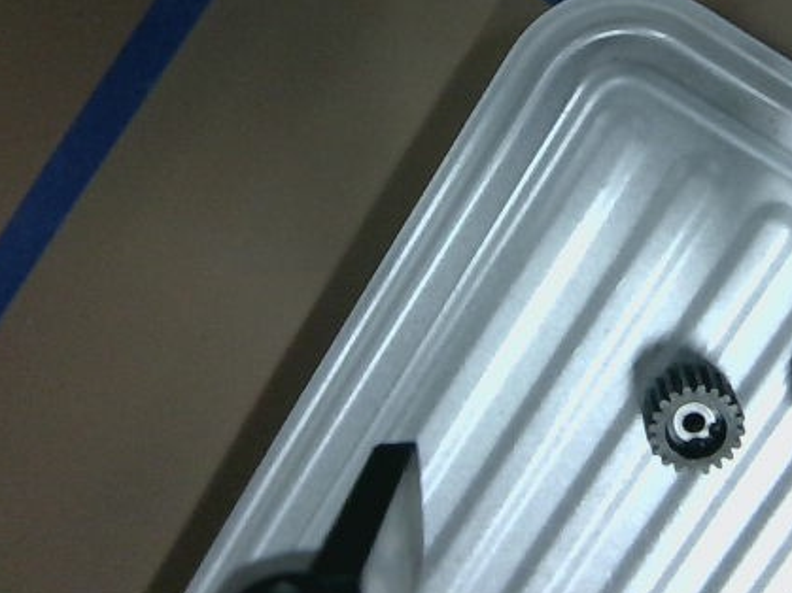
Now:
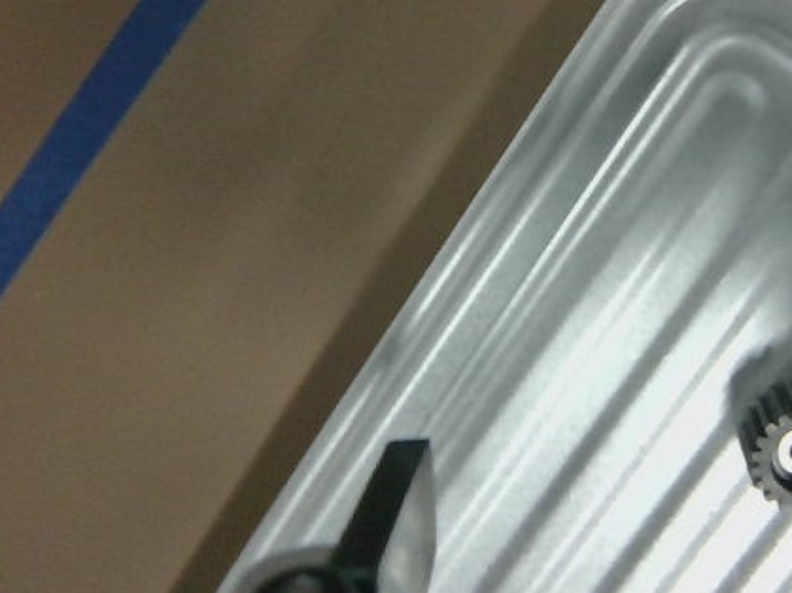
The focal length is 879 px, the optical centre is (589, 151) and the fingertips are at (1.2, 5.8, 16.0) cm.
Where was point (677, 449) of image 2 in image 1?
[591, 426]
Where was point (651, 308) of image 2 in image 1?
[562, 308]
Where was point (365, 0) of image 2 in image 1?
[308, 58]
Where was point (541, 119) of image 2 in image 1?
[460, 153]
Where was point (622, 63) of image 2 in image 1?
[528, 102]
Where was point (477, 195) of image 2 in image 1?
[408, 219]
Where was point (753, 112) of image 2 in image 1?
[638, 139]
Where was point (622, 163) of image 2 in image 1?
[532, 187]
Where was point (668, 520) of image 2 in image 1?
[587, 488]
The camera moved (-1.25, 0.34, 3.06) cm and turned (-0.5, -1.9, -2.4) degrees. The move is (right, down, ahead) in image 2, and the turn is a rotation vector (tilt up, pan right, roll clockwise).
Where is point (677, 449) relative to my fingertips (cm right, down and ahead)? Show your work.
Match in image 1: (591, 426)
Lens distortion: small
Without the rotation = (591, 426) rotated by (0.5, 1.9, 2.4) degrees = (609, 418)
Parallax in x = 609 - 677 = -68 px
Pixels from centre = 609 - 589 = 20 px
Depth = (focal length * move right - pixels from centre * move ahead) / parallax = (879 * (-1.25) - 20 * 3.06) / (-68) = (-1098.75 - 61.2) / (-68) = -1159.95 / (-68) = 17.1 cm
Right of the camera = (x - centre x) * depth / focal length = (677 - 589) * 17.1 / 879 = 1.7 cm
Down from the camera = (y - centre y) * depth / focal length = (449 - 151) * 17.1 / 879 = 5.8 cm
Offset = (right, down, depth) - fingertips = (1.7, 5.8, 17.1) - (1.2, 5.8, 16.0) = (0.5, 0.0, 1.1) cm
Between the fingers? maybe
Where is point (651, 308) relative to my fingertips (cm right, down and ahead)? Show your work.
Match in image 1: (562, 308)
Lens distortion: small
Without the rotation = (562, 308) rotated by (0.5, 1.9, 2.4) degrees = (585, 299)
Parallax in x = 585 - 651 = -66 px
Pixels from centre = 585 - 589 = -4 px
Depth = (focal length * move right - pixels from centre * move ahead) / parallax = (879 * (-1.25) - (-4) * 3.06) / (-66) = (-1098.75 - (-12.24)) / (-66) = -1086.51 / (-66) = 16.5 cm
Right of the camera = (x - centre x) * depth / focal length = (651 - 589) * 16.5 / 879 = 1.2 cm
Down from the camera = (y - centre y) * depth / focal length = (308 - 151) * 16.5 / 879 = 2.9 cm
Offset = (right, down, depth) - fingertips = (1.2, 2.9, 16.5) - (1.2, 5.8, 16.0) = (0.0, -2.9, 0.5) cm
Between the fingers? no
